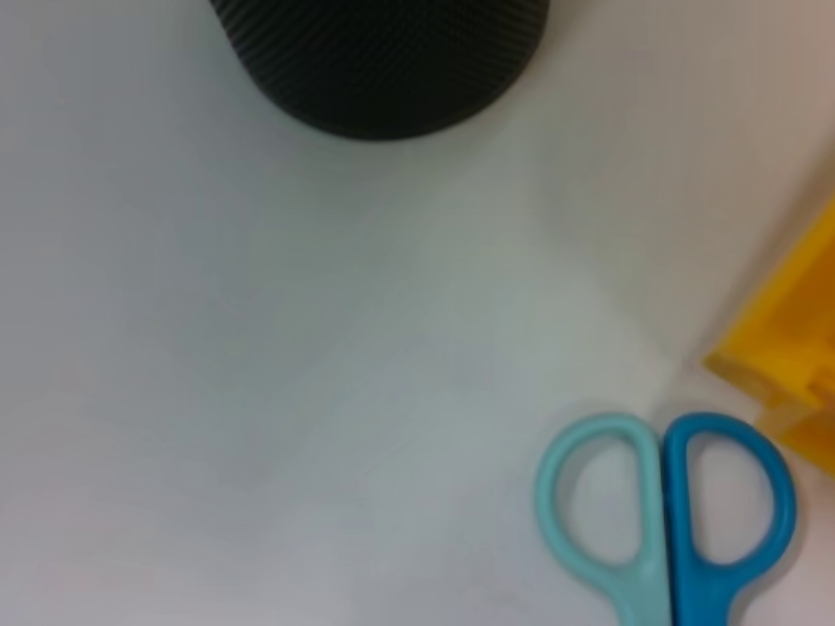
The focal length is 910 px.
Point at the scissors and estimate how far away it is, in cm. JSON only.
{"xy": [670, 584], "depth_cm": 18.2}
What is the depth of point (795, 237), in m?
0.205
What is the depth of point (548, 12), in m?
0.221
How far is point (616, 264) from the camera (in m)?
0.204
